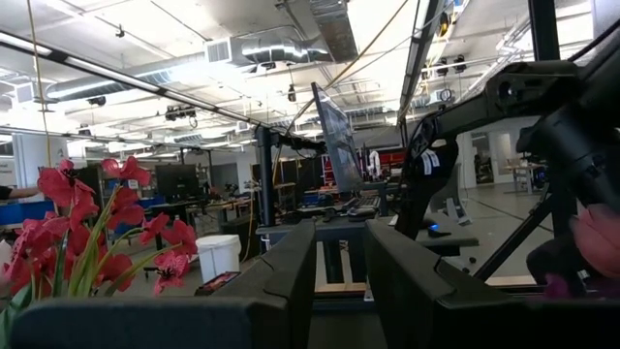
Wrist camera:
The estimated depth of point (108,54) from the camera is 3.79 m.
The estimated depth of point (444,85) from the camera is 5.21 m.
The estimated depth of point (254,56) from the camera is 3.67 m.
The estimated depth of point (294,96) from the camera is 5.22 m.
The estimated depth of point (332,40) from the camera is 3.45 m.
